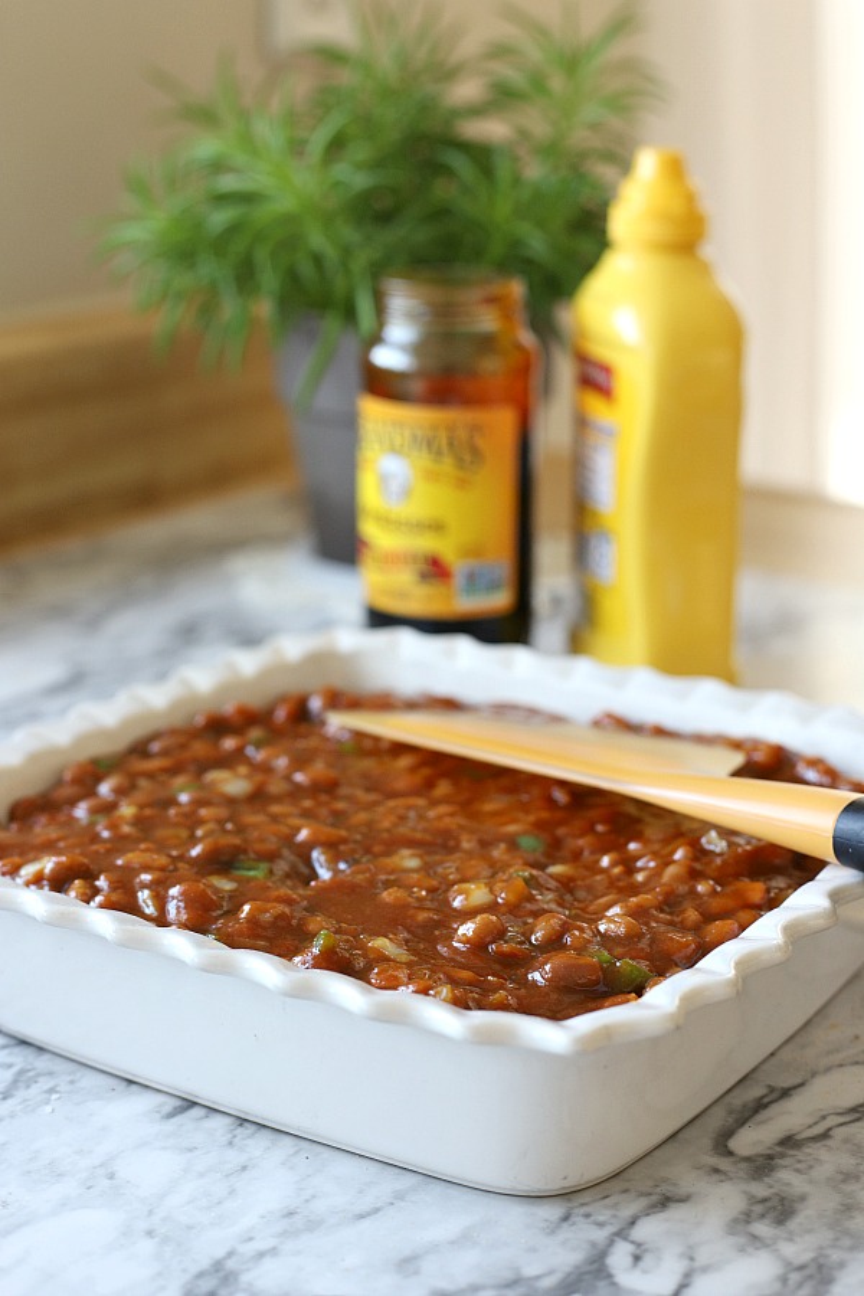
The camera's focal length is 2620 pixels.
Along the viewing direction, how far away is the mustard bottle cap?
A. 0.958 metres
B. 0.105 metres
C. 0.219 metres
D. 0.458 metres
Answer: A.
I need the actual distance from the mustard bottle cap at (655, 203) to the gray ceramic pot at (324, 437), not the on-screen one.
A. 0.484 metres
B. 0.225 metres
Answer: B.
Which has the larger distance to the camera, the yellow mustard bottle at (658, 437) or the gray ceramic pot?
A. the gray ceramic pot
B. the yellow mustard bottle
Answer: A.
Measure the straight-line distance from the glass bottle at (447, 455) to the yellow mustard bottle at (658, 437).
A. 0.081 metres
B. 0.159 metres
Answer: A.
